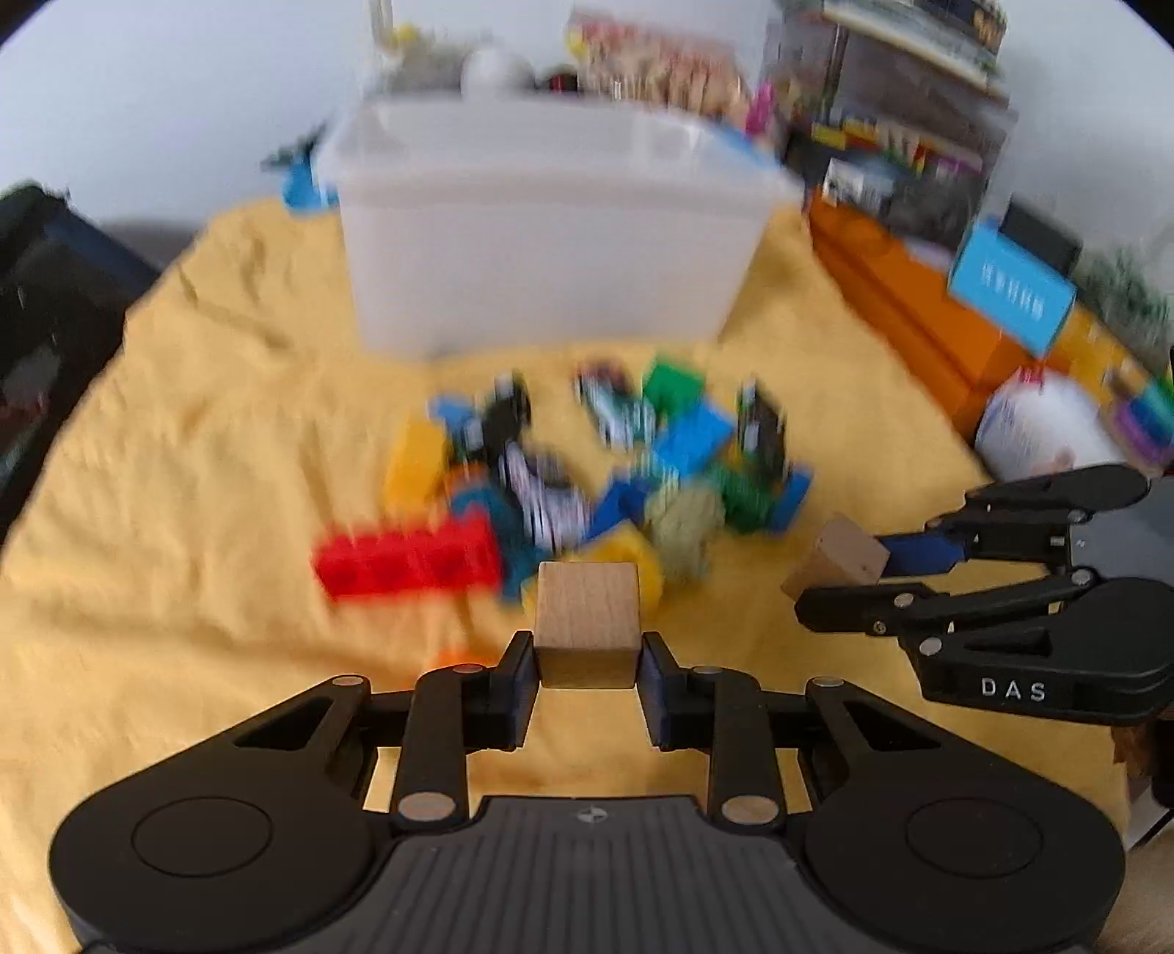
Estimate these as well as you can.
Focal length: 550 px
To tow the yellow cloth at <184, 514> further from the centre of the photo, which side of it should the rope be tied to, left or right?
Left.
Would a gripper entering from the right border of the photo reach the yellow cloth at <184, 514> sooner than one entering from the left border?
No.
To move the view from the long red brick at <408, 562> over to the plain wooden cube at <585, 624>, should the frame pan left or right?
Right.
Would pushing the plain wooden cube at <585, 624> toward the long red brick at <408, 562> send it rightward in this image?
No.
